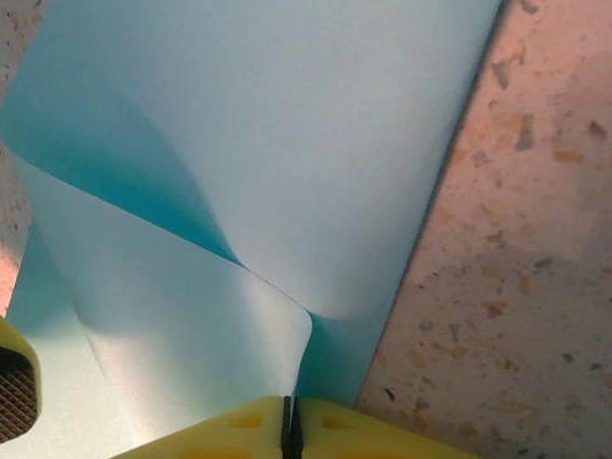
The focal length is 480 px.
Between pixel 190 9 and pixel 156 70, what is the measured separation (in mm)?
15

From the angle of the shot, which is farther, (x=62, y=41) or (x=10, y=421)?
(x=62, y=41)

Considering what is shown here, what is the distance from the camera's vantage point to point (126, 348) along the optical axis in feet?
0.38

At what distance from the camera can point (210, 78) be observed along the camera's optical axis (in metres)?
0.09

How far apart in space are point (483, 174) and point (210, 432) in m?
0.06

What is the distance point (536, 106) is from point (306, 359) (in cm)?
5.6

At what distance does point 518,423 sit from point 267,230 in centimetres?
5.2

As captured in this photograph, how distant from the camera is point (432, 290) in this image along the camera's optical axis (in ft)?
0.25

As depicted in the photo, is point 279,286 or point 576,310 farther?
point 279,286

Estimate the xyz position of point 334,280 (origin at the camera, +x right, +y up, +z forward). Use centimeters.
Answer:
(0.5, -0.9, 8.4)

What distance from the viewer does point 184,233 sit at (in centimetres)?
10.1

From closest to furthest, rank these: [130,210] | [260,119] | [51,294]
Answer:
[260,119] < [130,210] < [51,294]

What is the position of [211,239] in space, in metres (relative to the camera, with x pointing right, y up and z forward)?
(-0.019, -0.002, 0.098)

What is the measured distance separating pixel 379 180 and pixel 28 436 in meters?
0.15

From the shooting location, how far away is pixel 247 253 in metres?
0.09

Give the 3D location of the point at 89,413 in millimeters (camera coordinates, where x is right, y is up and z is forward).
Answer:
(-62, -53, 134)

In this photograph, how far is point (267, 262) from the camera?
9.1 centimetres

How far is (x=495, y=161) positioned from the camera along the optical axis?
6.8cm

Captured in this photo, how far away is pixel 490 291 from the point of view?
0.07m

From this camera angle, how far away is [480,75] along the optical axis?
0.07m

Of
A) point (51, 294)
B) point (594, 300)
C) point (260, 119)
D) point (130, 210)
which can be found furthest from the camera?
point (51, 294)

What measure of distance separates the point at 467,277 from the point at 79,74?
9.7 centimetres

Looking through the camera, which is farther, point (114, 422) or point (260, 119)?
point (114, 422)
